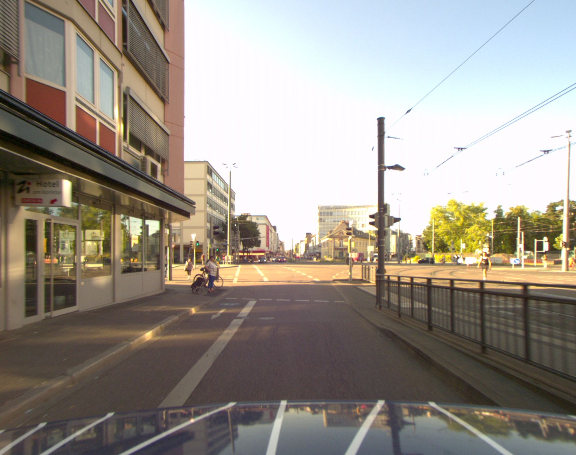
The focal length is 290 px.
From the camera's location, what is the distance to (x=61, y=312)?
7914 millimetres

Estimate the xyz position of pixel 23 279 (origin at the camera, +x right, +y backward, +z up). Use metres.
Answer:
(-5.20, -5.52, -1.04)

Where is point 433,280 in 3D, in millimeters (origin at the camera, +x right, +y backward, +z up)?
(10067, -19831, -3745)

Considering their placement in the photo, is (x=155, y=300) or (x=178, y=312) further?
(x=155, y=300)

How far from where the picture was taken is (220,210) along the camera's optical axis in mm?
64573

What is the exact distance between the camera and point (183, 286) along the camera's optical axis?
51.8ft

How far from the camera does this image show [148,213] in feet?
31.7

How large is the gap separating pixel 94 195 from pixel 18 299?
2.63 meters

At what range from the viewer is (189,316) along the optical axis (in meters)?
7.70

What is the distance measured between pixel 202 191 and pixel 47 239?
51.2 meters

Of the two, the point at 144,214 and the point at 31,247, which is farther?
the point at 144,214

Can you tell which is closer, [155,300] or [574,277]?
[155,300]

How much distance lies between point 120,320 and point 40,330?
1.54m

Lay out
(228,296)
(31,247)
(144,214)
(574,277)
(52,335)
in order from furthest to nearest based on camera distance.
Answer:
(574,277), (228,296), (144,214), (31,247), (52,335)

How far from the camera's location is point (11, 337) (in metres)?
5.17

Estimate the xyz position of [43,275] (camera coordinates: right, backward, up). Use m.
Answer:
(-5.02, -5.77, -0.99)

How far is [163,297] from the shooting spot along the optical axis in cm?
1106

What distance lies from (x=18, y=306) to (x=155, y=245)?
6.42 metres

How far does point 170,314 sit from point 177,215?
4.56 meters

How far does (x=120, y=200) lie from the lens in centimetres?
755

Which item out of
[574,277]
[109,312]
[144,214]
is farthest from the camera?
[574,277]

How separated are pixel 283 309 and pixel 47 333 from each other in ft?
19.6

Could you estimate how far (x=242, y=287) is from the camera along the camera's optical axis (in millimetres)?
15569
